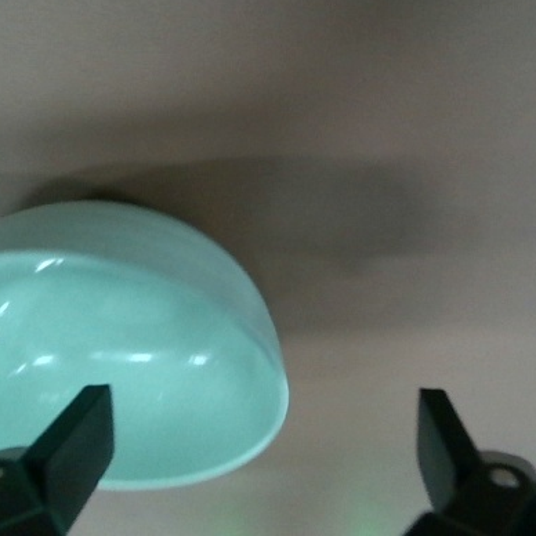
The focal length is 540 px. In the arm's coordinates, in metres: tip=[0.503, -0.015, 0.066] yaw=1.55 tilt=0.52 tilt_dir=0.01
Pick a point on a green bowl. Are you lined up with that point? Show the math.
Green bowl: pixel (68, 357)
Going straight down, the gripper lands at: (271, 359)
Gap right in the picture ≈ -0.092 m
Gap up in the picture ≈ -0.046 m
Picture right, in the arm's axes = (cos(yaw), sin(yaw)) = (cos(1.55), sin(1.55)) = (0.021, 1.000)
Picture up, in the arm's axes = (-sin(yaw), cos(yaw)) = (-1.000, 0.021)
Move = gap right * picture right + gap up * picture up = -0.092 * (0.021, 1.000) + (-0.046) * (-1.000, 0.021) = (0.044, -0.093) m
Target = tip + move = (0.503, -0.015) + (0.044, -0.093) = (0.547, -0.108) m
Distance to move = sqrt(0.044^2 + (-0.093)^2) = 0.103 m
Lined up (within 0.02 m)? 0.103 >= 0.02, so no
